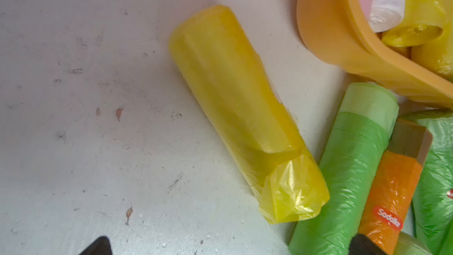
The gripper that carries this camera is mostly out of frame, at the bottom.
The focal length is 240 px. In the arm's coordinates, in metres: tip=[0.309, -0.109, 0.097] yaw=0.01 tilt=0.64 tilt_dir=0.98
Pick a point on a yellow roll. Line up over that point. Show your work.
Yellow roll: at (447, 54)
Where the gripper would land: (182, 195)
Offset right in the image: about 0.234 m
Offset up in the image: about 0.106 m
Image right, in the arm's axes = (cos(yaw), sin(yaw)) = (cos(0.01), sin(0.01)) = (1.000, 0.010)
Image up, in the arm's axes = (-sin(yaw), cos(yaw)) = (-0.010, 1.000)
Move = offset right * image right + offset up * image up = 0.234 * (1.000, 0.010) + 0.106 * (-0.010, 1.000) = (0.233, 0.108) m
New position = tip + move = (0.309, -0.109) + (0.233, 0.108) = (0.542, -0.001) m
Distance to move = sqrt(0.233^2 + 0.108^2) = 0.257 m
Lined up to begin with (within 0.02 m)? 0.257 >= 0.02, so no
